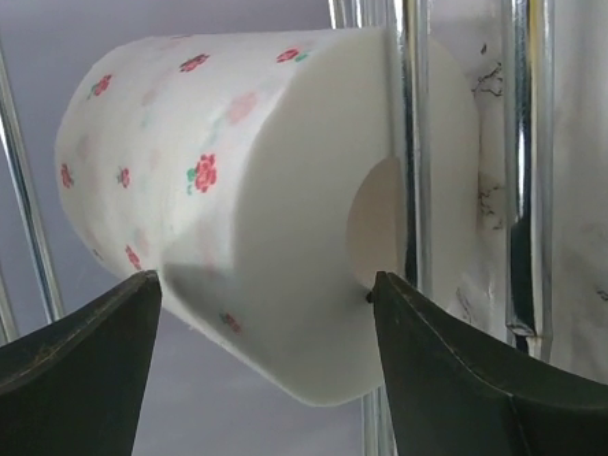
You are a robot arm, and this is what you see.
Could you estimate how far the surface at (317, 13) is from the camera?
Relative to the camera, the surface at (317, 13) sits at a depth of 31.4 centimeters.

If I'm looking through this camera, how far away is the surface at (571, 232)?
Along the camera's viewing axis, the surface at (571, 232) is 13.7 centimeters out.

Is the camera closer to the surface at (432, 201) than to the surface at (547, 178)? (yes/no)
no

How much more remote from the camera is the surface at (114, 410) than the surface at (577, 377)?
With the surface at (577, 377) set to zero depth, the surface at (114, 410) sits at 3.1 centimeters.

depth from camera for the surface at (76, 404)
Relative to the camera, the surface at (76, 404) sits at a depth of 9.1 centimeters.

